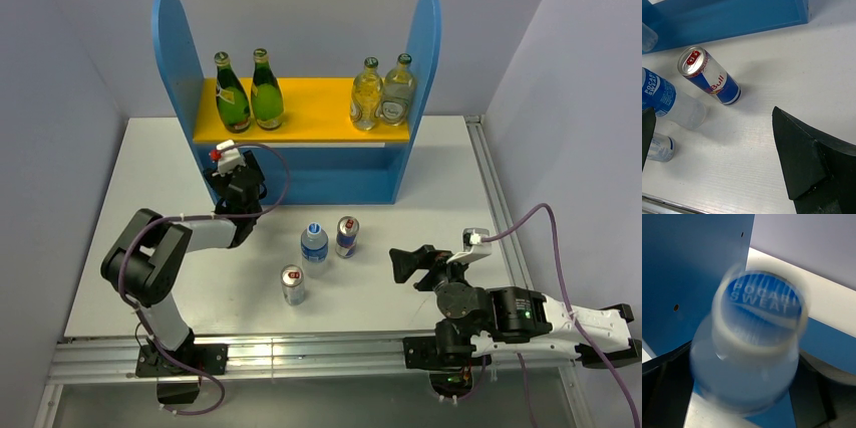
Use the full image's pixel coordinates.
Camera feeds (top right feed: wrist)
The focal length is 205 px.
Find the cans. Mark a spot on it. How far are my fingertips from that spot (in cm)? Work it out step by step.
Where the fingertips would meet: pixel (712, 113), depth ≈ 14.9 cm
Cans: pixel (656, 146), depth ≈ 37.8 cm
Ahead = object depth - fingertip depth = 37.8 - 14.9 = 22.9 cm
Right of the fingertips ≈ -11.3 cm
Down from the fingertips ≈ 9.0 cm
Total distance = √(ahead² + right² + down²) = √(22.9² + (-11.3)² + 9.0²) = 27.1 cm
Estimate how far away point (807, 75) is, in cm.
34.9
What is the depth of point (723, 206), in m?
0.328
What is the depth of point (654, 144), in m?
0.370
